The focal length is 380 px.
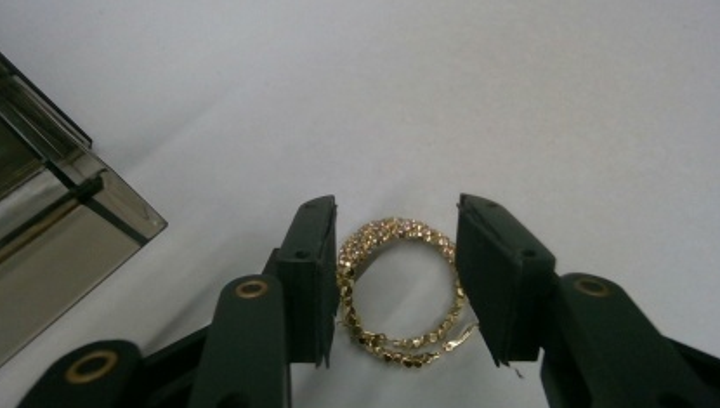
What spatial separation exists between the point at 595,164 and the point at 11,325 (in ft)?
0.602

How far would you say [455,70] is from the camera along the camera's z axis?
0.167 meters

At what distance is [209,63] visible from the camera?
0.534 ft

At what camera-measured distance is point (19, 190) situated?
5.07 inches

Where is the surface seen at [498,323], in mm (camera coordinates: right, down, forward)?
(28, 24, 75)

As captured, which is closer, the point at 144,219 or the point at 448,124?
the point at 144,219

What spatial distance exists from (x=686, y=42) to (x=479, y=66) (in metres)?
0.106

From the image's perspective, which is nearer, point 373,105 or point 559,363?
point 559,363

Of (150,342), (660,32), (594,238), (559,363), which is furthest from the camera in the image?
(660,32)

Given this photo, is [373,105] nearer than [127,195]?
No

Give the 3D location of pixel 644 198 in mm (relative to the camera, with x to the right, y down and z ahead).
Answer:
(108, -2, 142)

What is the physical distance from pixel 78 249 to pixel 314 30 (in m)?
0.140

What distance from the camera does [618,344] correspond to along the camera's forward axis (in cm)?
5.4

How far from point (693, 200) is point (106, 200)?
0.621ft

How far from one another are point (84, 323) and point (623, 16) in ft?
0.872

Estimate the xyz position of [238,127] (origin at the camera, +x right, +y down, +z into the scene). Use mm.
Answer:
(-48, -30, 148)

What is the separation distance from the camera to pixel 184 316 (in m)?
0.116

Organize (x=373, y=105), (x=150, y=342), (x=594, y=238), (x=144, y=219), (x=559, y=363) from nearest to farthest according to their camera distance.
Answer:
1. (x=559, y=363)
2. (x=144, y=219)
3. (x=150, y=342)
4. (x=594, y=238)
5. (x=373, y=105)

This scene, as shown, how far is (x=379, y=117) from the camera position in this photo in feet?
0.504

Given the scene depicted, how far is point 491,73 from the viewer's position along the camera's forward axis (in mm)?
167

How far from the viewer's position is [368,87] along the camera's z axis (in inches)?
6.31

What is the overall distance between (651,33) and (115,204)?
9.32 inches

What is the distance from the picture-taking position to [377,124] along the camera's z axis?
152mm
